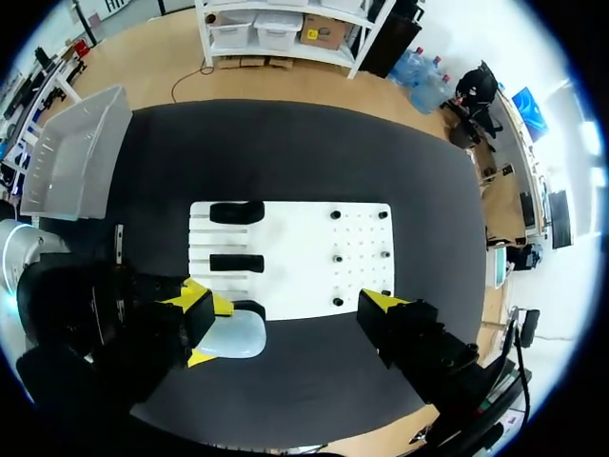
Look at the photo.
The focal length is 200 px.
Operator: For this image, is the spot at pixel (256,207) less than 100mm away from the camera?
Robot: no
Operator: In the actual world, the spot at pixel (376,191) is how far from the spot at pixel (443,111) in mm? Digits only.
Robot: 2186
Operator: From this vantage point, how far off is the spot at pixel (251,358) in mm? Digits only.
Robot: 234
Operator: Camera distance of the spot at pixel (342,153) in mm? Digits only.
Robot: 302
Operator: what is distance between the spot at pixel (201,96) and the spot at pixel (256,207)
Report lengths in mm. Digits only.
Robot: 1351
